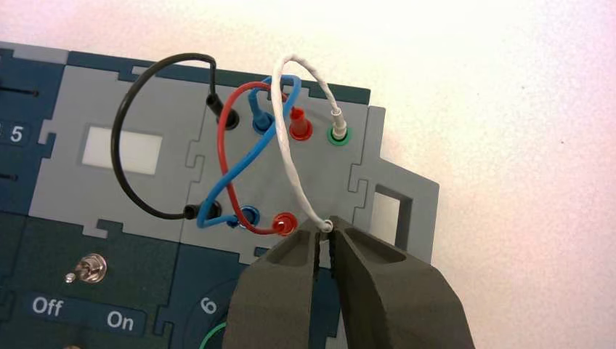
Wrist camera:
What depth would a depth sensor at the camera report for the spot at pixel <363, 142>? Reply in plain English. Somewhere near 18.4 centimeters.
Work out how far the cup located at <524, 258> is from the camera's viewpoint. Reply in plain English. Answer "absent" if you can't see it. absent
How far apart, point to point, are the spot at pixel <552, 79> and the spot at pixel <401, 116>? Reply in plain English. I'd say 13.3 centimeters.
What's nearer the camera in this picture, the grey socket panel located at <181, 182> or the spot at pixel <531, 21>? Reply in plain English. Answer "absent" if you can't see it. The grey socket panel located at <181, 182> is the nearer one.
